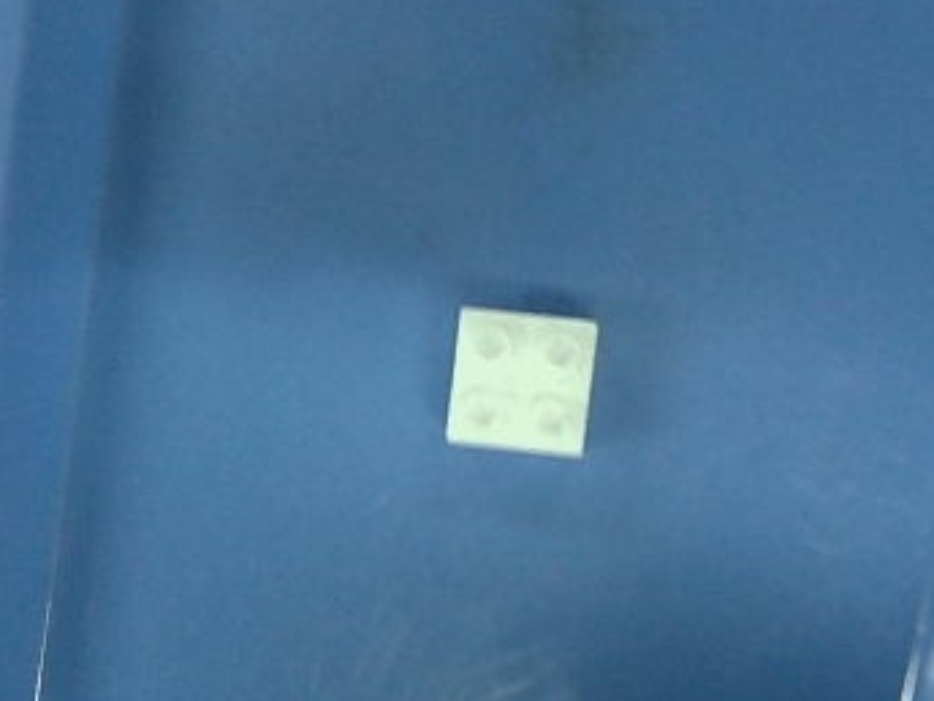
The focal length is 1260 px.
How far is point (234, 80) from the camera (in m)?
0.329
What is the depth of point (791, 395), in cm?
33.0
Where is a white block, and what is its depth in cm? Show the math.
Location: (522, 365)
Opposite edges: (455, 374), (590, 389)
Span in the image = sqrt((590 - 455)^2 + (389 - 374)^2) = 136 px
Physical span ≈ 3.4 cm
Depth = focal length * physical span / span in the image = 1260 * 3.4 / 136 = 31.5 cm
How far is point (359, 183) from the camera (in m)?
0.330
